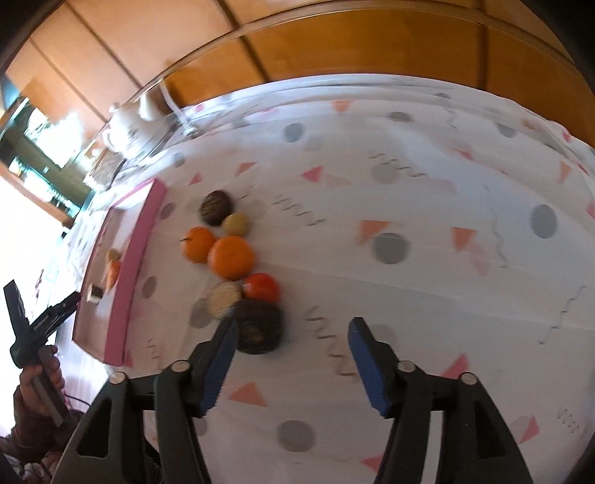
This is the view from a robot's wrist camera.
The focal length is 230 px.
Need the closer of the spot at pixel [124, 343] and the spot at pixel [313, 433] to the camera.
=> the spot at pixel [313, 433]
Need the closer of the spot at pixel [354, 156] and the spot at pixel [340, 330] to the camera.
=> the spot at pixel [340, 330]
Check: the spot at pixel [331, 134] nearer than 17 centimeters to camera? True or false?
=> false
